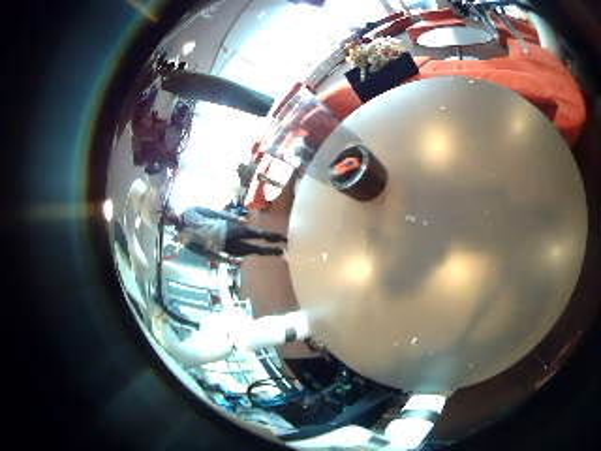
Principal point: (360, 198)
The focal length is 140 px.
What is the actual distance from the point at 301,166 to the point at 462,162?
31.0 cm

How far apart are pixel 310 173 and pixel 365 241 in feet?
0.636

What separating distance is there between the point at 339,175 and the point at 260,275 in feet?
10.215

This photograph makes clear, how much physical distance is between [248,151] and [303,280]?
15.672ft

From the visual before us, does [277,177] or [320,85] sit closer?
[277,177]

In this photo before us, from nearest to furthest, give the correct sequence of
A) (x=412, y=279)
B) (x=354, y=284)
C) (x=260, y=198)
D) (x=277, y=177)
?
(x=412, y=279), (x=354, y=284), (x=277, y=177), (x=260, y=198)

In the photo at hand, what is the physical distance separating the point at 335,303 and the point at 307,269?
14.8 centimetres

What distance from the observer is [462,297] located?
175 millimetres

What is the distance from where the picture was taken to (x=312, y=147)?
189 millimetres

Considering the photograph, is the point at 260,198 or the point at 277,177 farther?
the point at 260,198

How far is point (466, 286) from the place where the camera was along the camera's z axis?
179 mm

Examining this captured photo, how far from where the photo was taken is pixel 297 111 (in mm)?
156

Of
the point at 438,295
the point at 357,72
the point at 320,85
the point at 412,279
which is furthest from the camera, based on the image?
the point at 320,85

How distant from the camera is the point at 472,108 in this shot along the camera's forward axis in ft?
0.837

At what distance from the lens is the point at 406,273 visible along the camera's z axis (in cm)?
24.7

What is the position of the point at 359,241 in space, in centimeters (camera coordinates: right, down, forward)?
(-0.3, 10.3, 33.1)

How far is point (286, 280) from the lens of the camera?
163.0 centimetres

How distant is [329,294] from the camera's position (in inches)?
12.97

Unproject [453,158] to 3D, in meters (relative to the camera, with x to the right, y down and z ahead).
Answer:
(0.198, -0.085, 0.262)

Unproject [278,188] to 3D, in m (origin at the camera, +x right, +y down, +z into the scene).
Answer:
(-0.933, -0.111, 1.459)

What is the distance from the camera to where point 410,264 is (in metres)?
0.250

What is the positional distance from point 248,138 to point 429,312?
5076mm

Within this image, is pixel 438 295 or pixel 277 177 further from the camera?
pixel 277 177
